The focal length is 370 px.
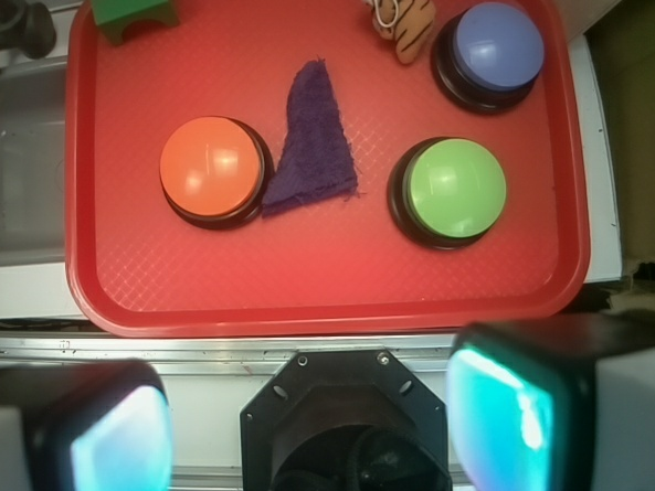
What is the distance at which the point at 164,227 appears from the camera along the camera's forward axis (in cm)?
28.7

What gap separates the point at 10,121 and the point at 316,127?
27.4 cm

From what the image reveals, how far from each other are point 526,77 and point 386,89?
0.106m

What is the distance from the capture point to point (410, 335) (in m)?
0.290

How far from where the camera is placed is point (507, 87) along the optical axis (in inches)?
10.69

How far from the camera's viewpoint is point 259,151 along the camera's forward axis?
0.267 meters

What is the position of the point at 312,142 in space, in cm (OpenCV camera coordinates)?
(-1.2, -8.0, 28.3)

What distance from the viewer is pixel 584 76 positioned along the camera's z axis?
1.052 feet

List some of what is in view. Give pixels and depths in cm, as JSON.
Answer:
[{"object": "orange button", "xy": [211, 170], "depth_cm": 25.9}, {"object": "blue-purple button", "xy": [489, 51], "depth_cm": 26.7}, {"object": "red tray", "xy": [306, 302], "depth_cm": 29.0}, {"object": "dark blue cloth", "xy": [313, 142], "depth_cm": 28.3}, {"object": "green arch block", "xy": [134, 7], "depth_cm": 26.9}, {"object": "green-topped button", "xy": [451, 191], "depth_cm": 26.6}]

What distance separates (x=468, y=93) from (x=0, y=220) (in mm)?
408

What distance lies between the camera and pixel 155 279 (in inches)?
11.20

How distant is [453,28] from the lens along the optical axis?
27.9 centimetres

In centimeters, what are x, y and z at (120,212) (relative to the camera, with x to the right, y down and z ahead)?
(-16.9, -2.7, 28.6)

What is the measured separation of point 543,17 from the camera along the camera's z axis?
0.296 meters
